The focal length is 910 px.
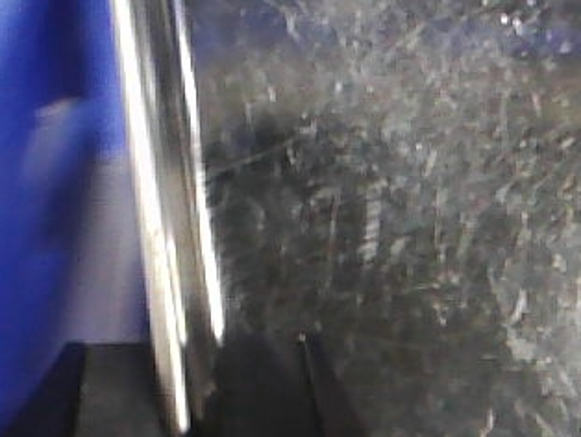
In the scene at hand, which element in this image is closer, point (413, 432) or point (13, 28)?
point (413, 432)

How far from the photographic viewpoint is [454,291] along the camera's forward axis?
0.156 m

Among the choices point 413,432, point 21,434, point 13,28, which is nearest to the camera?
point 21,434

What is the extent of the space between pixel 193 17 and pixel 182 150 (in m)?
0.024

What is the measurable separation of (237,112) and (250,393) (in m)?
0.069

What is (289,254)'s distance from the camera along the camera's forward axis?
0.154 metres

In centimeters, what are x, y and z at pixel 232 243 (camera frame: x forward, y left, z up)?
(15.2, 1.0, -0.4)

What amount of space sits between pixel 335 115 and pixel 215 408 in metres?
0.073

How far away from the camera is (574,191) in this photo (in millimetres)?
160

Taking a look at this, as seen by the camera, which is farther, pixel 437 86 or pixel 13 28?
pixel 13 28

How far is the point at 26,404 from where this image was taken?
0.093 meters

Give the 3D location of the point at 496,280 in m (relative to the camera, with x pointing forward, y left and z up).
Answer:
(0.157, -0.033, -0.010)

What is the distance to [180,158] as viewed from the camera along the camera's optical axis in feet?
0.500

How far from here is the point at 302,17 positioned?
158mm

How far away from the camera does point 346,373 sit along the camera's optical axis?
0.157 metres

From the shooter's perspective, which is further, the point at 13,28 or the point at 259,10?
the point at 13,28

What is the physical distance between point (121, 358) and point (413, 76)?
8.0cm

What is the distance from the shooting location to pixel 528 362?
0.511ft

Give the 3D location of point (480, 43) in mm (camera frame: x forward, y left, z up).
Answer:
(161, -32, 30)

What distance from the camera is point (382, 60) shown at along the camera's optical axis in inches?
6.28

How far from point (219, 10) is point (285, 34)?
12 millimetres

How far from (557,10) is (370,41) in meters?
0.033

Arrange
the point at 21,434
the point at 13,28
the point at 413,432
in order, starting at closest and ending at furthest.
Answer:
the point at 21,434
the point at 413,432
the point at 13,28
